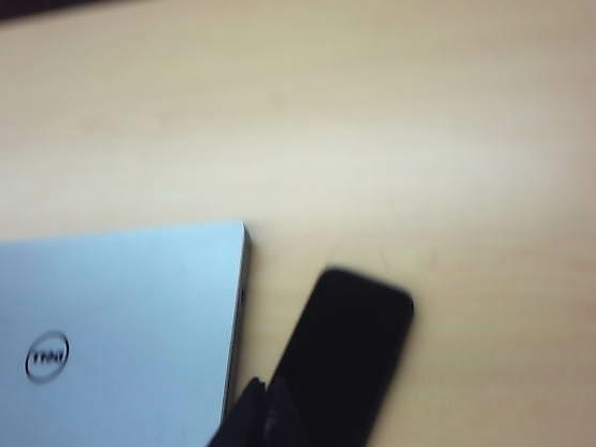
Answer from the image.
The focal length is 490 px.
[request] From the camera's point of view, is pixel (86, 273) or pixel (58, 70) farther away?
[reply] Pixel (58, 70)
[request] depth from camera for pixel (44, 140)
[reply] 58.8 centimetres
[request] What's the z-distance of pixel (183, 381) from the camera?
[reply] 37.8 centimetres
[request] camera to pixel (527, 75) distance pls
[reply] 45.1 centimetres
